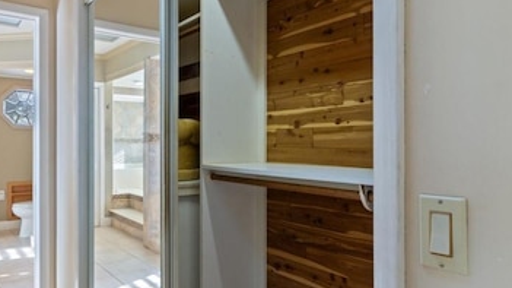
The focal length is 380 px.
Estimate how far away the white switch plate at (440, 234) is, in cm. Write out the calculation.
Opposite edges: (442, 195), (442, 269)
True span ≈ 12.2 cm
Span in the image = 269 - 195 = 74 px
Distance from the camera = focal length × true span / span in the image = 380 × 12.2 / 74 = 62.6 cm
